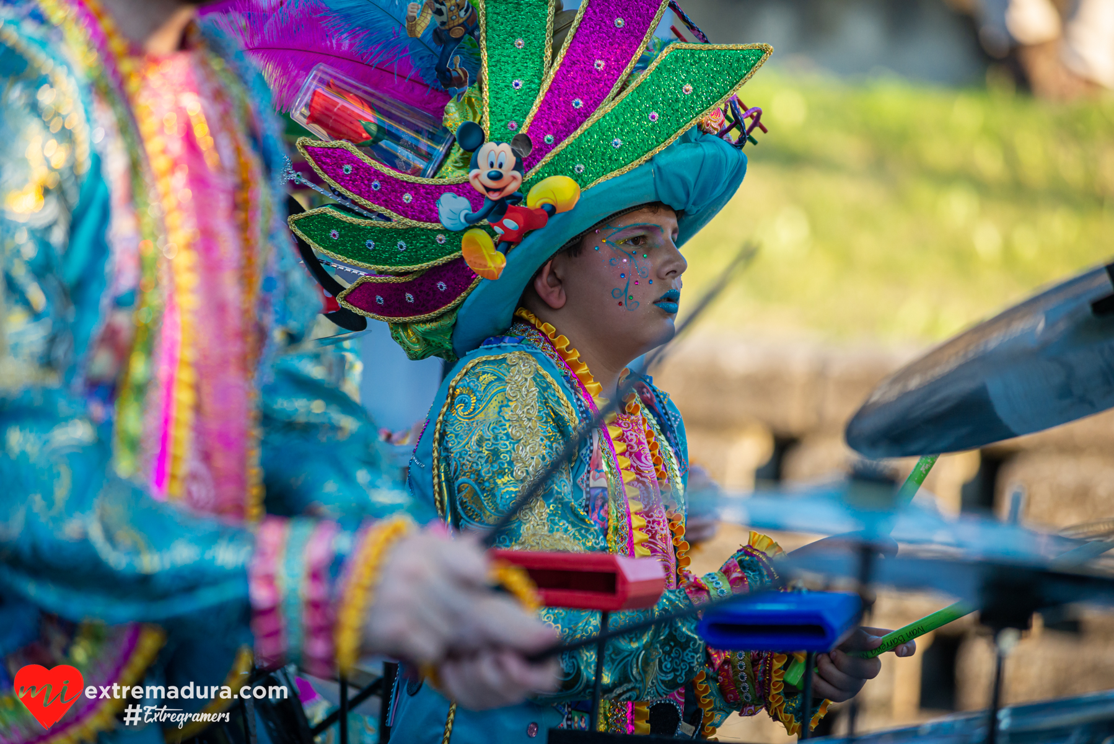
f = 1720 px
Prompt: Which one is physically bigger: the clear plastic tube on hat near column 371, row 122, or the green sequined feather near column 653, row 111?
Response: The green sequined feather

Prompt: i wonder if the clear plastic tube on hat near column 371, row 122 is wider than 0.04 m
Response: Yes

Prompt: Verify: width of the green sequined feather near column 653, row 111 > 0.058 m?
Response: Yes

Prompt: Exceeds 0.3 m in width: the mickey mouse figurine near column 501, row 199?
Response: No

